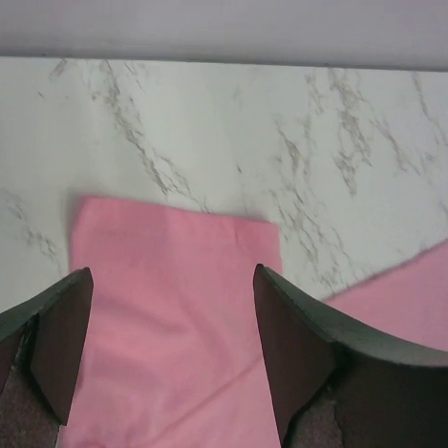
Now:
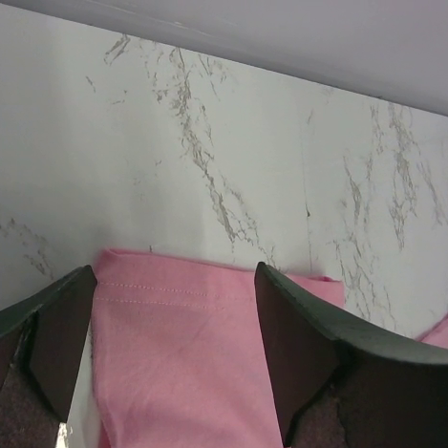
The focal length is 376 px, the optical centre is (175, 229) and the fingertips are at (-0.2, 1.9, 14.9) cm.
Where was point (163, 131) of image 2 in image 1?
[99, 120]
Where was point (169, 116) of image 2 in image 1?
[103, 109]
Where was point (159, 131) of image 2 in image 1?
[96, 120]
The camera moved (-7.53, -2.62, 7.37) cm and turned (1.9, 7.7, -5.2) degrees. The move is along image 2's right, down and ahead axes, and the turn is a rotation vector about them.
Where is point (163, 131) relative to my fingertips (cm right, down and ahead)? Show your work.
Same point in image 1: (99, 120)
Lens distortion: small
With the camera's turn undone = (99, 120) rotated by (-1.9, -7.7, 5.2) degrees = (56, 121)
Parallax in x = 56 − 163 = -107 px
Pixels from centre = 56 − 175 = -119 px
Depth = (focal length × move right − pixels from centre × move ahead) ÷ parallax = (376 × (-7.53) − (-119) × 7.37) ÷ (-107) = (-2831.28 − (-877.03)) ÷ (-107) = -1954.25 ÷ (-107) = 18.3 cm
Right of the camera = (x − centre x) × depth ÷ focal length = (163 − 175) × 18.3 ÷ 376 = -0.6 cm
Down from the camera = (y − centre y) × depth ÷ focal length = (131 − 229) × 18.3 ÷ 376 = -4.8 cm
Offset = (right, down, depth) − fingertips = (-0.6, -4.8, 18.3) − (-0.2, 1.9, 14.9) = (-0.4, -6.7, 3.4) cm
Between the fingers? no
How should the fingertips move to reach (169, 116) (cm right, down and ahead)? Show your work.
Same point in image 1: (103, 109)
Lens distortion: small
With the camera's turn undone = (103, 109) rotated by (-1.9, -7.7, 5.2) degrees = (61, 110)
Parallax in x = 61 − 169 = -108 px
Pixels from centre = 61 − 175 = -114 px
Depth = (focal length × move right − pixels from centre × move ahead) ÷ parallax = (376 × (-7.53) − (-114) × 7.37) ÷ (-108) = (-2831.28 − (-840.18)) ÷ (-108) = -1991.1 ÷ (-108) = 18.4 cm
Right of the camera = (x − centre x) × depth ÷ focal length = (169 − 175) × 18.4 ÷ 376 = -0.3 cm
Down from the camera = (y − centre y) × depth ÷ focal length = (116 − 229) × 18.4 ÷ 376 = -5.5 cm
Offset = (right, down, depth) − fingertips = (-0.3, -5.5, 18.4) − (-0.2, 1.9, 14.9) = (-0.1, -7.4, 3.5) cm
Between the fingers? no
